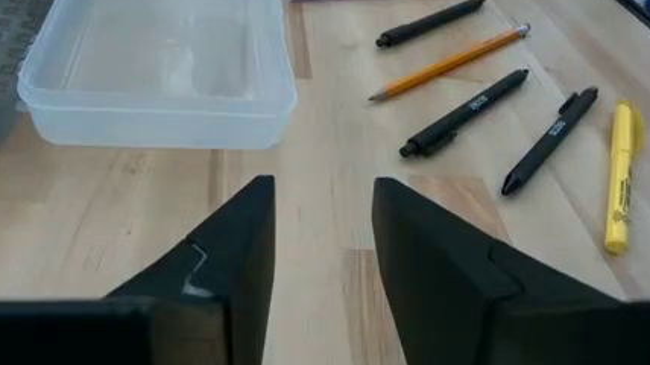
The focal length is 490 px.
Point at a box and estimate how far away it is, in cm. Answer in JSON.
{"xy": [163, 38], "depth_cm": 34.4}
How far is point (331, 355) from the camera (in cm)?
19.5
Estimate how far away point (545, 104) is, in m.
0.34
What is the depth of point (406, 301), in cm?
8.5
